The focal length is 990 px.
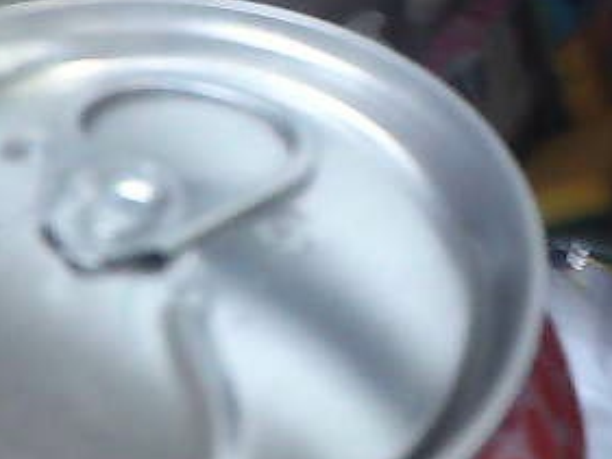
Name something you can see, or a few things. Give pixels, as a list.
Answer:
- can [109,366]

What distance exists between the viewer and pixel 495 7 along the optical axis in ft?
2.114

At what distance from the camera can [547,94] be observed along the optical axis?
688 millimetres

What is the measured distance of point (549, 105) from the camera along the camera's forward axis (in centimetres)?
69.2

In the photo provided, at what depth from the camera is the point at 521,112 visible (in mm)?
685

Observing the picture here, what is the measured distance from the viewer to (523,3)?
0.656 metres

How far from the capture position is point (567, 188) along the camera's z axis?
0.603 meters
